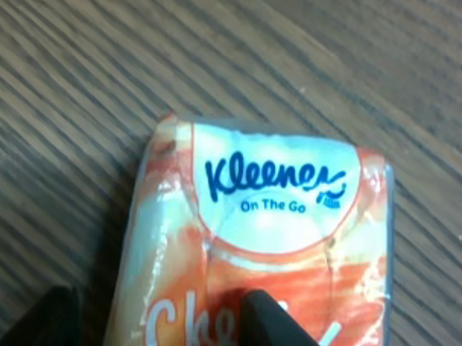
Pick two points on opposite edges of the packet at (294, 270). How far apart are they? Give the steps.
Real span ≈ 5.3 cm
Edges: (122, 260), (389, 276)
Span in pixels = sqrt((389 - 122)^2 + (276 - 260)^2) = 267 px
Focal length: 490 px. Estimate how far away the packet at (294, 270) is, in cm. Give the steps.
Distance = focal length * real span / span in pixels = 490 * 5.3 / 267 = 9.7 cm
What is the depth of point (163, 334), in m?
0.088
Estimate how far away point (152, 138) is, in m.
0.102
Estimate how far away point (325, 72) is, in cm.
13.6
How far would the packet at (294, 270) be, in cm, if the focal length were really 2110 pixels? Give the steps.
Distance = focal length * real span / span in pixels = 2110 * 5.3 / 267 = 41.9 cm
